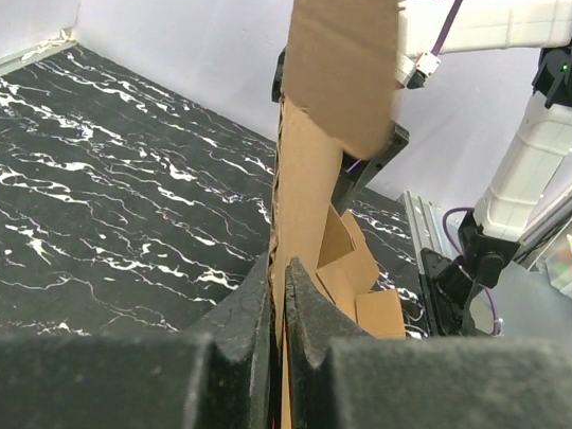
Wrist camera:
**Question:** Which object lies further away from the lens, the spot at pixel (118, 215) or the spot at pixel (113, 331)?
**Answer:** the spot at pixel (118, 215)

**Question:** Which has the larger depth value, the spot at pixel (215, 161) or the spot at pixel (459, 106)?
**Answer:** the spot at pixel (459, 106)

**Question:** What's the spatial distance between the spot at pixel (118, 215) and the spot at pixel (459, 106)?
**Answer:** 64.3 centimeters

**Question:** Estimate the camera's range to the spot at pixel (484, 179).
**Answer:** 87.2 centimeters

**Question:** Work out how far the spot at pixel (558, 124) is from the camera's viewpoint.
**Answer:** 48.1 centimeters

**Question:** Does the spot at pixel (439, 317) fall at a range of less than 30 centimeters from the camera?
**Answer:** nope

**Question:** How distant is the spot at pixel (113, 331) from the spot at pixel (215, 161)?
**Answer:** 34.9 centimeters

